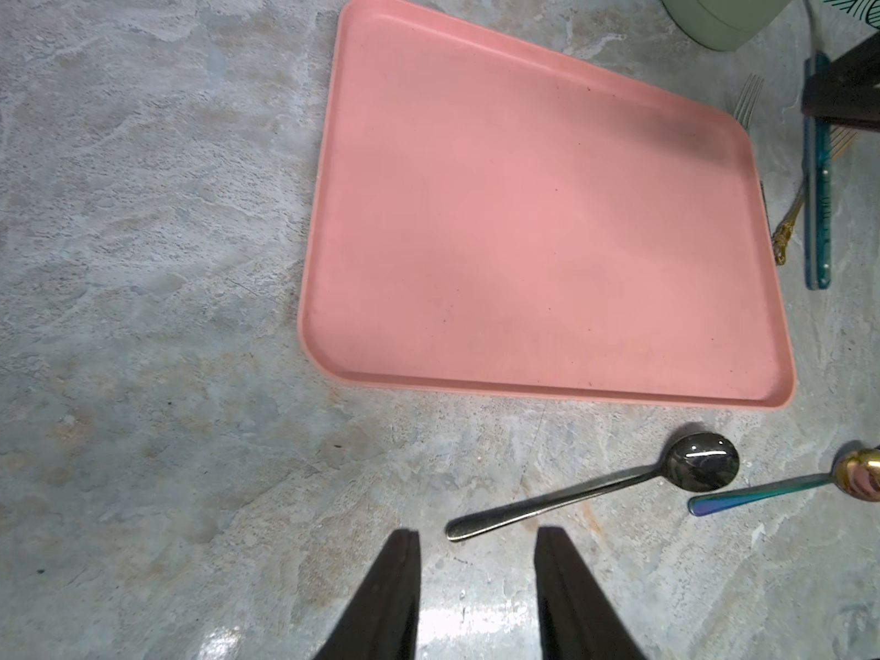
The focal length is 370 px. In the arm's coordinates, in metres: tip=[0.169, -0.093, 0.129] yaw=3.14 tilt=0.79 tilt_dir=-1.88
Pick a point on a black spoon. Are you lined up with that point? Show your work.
Black spoon: pixel (592, 490)
Going straight down, the gripper lands at: (416, 489)
Gap right in the image ≈ 0.111 m
Gap up in the image ≈ -0.004 m
Image right, in the arm's axes = (cos(yaw), sin(yaw)) = (cos(3.14), sin(3.14)) = (-1.000, 0.002)
Image up, in the arm's axes = (-sin(yaw), cos(yaw)) = (-0.002, -1.000)
Move = gap right × image right + gap up × image up = 0.111 × (-1.000, 0.002) + (-0.004) × (-0.002, -1.000) = (-0.111, 0.004) m
Goal = tip + move = (0.169, -0.093) + (-0.111, 0.004) = (0.058, -0.089) m
Length of the move = √((-0.111)² + 0.004²) = 0.111 m
Lined up (within 0.02 m)? 0.111 ≥ 0.02, so no
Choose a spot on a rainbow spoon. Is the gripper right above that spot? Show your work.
Rainbow spoon: pixel (801, 485)
Going straight down, the gripper lands at: (416, 489)
Gap right in the image ≈ 0.302 m
Gap up in the image ≈ -0.008 m
Image right, in the arm's axes = (cos(yaw), sin(yaw)) = (cos(3.14), sin(3.14)) = (-1.000, 0.002)
Image up, in the arm's axes = (-sin(yaw), cos(yaw)) = (-0.002, -1.000)
Move = gap right × image right + gap up × image up = 0.302 × (-1.000, 0.002) + (-0.008) × (-0.002, -1.000) = (-0.302, 0.009) m
Goal = tip + move = (0.169, -0.093) + (-0.302, 0.009) = (-0.133, -0.084) m
Length of the move = √((-0.302)² + 0.009²) = 0.302 m
Lined up (within 0.02 m)? 0.302 ≥ 0.02, so no
